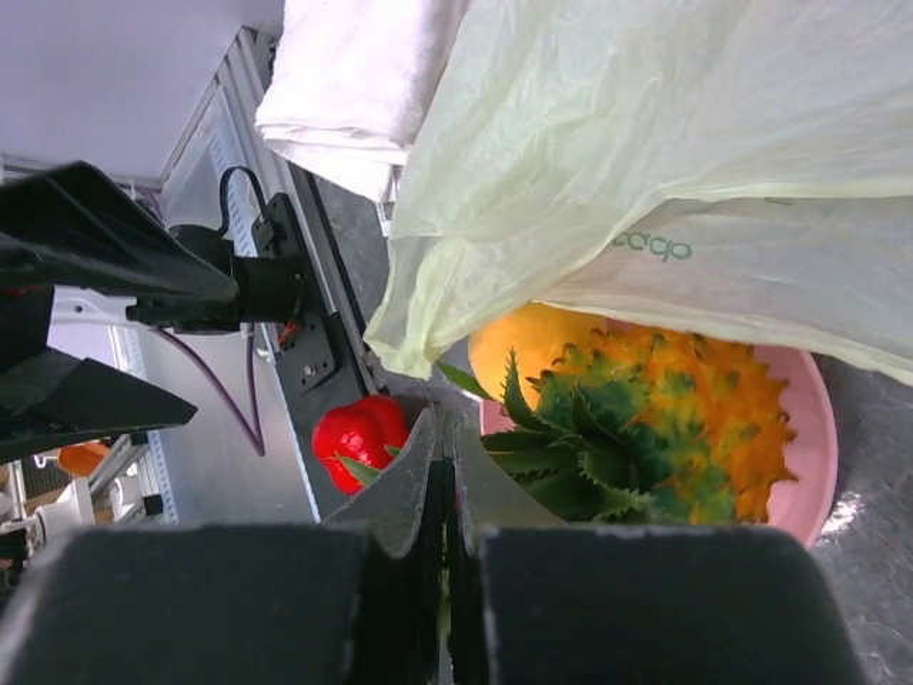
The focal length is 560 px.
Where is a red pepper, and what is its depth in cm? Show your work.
Pixel: (357, 431)
Opposite edges: (325, 467), (396, 403)
Size in pixels = √((396 − 325)² + (467 − 403)²) = 96 px
Physical size ≈ 7.6 cm
Distance from the camera = focal length × physical size / size in pixels = 560 × 7.6 / 96 = 44.3 cm
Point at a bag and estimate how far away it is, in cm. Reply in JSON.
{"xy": [718, 132], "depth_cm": 20.1}
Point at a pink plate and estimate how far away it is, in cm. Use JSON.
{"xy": [796, 505], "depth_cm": 25.8}
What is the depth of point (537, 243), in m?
0.23
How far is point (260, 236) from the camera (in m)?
0.59
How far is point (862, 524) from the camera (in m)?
0.26
